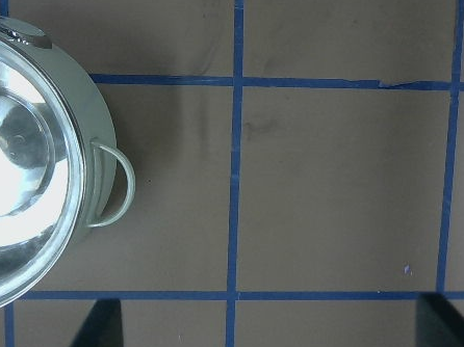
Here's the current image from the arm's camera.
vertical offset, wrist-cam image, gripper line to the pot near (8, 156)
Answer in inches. Up by 0.4 in
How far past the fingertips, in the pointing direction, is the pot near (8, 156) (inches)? 10.3 in
